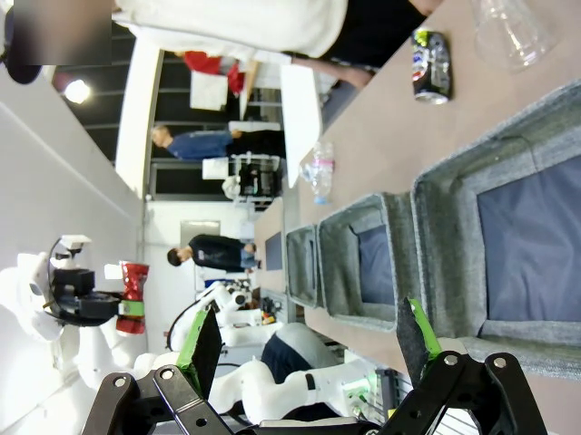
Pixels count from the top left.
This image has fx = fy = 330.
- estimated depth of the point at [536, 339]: 27 cm.
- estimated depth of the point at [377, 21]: 61 cm.
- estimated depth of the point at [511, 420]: 6 cm.
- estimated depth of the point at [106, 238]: 375 cm.
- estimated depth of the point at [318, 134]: 146 cm.
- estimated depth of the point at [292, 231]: 106 cm.
